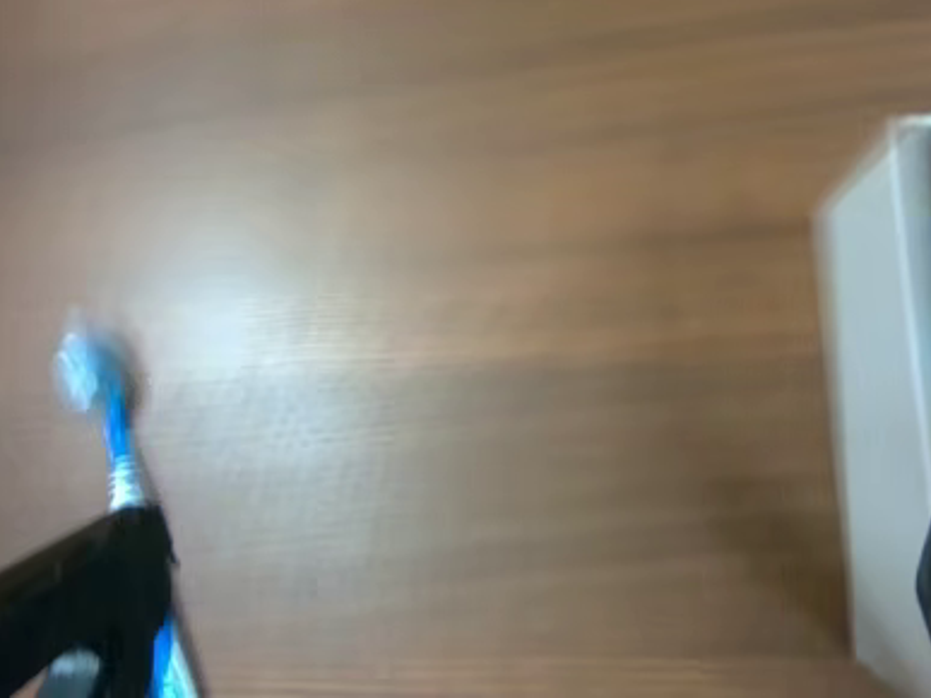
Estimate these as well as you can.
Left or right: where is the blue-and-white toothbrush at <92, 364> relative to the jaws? left
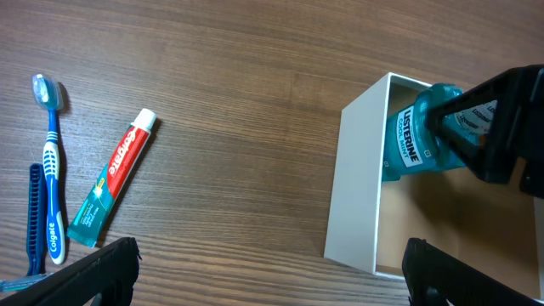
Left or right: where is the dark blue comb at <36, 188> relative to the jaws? left
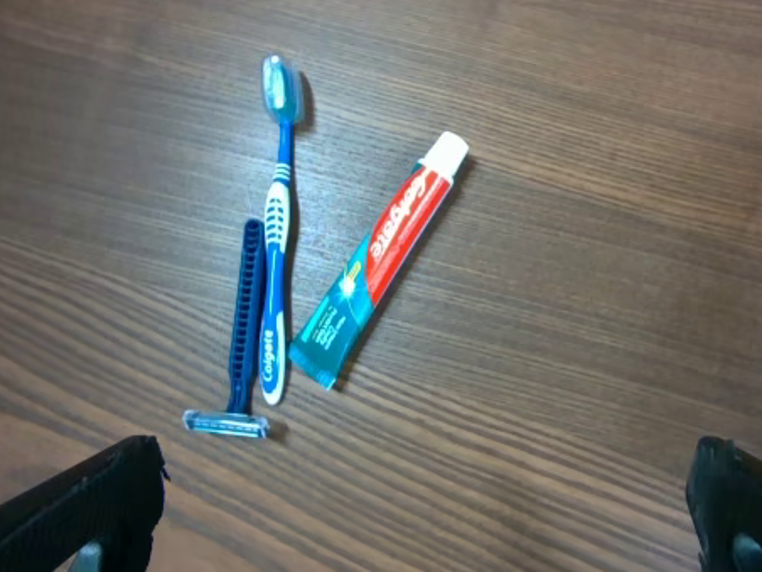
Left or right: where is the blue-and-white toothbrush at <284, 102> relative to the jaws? left
